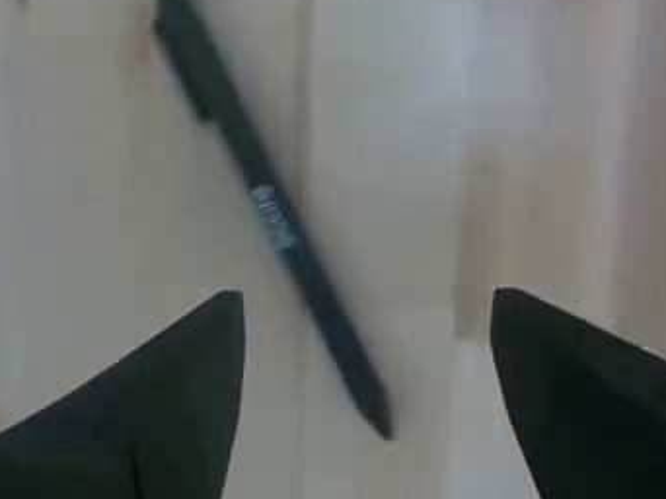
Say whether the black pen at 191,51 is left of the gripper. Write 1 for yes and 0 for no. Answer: 1
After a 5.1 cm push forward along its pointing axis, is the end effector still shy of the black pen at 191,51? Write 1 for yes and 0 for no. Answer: 1
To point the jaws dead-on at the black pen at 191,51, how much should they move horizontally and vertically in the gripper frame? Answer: left 4.2 cm, up 3.4 cm
